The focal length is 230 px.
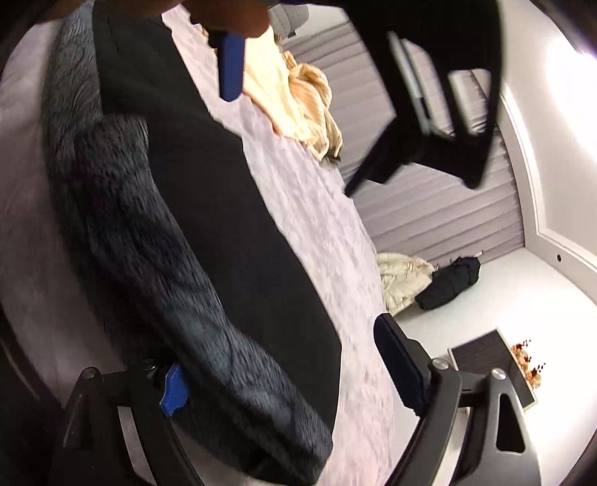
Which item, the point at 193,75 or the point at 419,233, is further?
the point at 419,233

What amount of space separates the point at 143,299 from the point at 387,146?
120 millimetres

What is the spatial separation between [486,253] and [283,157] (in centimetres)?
245.6

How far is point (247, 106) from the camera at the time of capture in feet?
1.404

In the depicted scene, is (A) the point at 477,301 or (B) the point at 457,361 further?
(A) the point at 477,301

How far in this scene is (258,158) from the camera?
37.9 cm

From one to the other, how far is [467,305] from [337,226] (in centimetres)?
176.4

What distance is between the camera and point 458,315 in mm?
1584

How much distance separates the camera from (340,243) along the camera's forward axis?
0.658 metres

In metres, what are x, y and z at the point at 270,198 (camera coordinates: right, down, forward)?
(-0.043, -0.068, 0.351)

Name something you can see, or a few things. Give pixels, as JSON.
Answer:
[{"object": "pants", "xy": [223, 207]}]

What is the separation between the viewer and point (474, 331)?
4.324 feet

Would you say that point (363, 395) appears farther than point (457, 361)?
No

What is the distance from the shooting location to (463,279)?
67.11 inches

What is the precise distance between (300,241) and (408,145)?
328 millimetres

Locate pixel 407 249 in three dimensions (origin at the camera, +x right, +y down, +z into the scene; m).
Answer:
(1.077, 0.051, 2.134)

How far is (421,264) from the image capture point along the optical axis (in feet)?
6.660

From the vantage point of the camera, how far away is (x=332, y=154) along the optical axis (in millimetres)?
1133
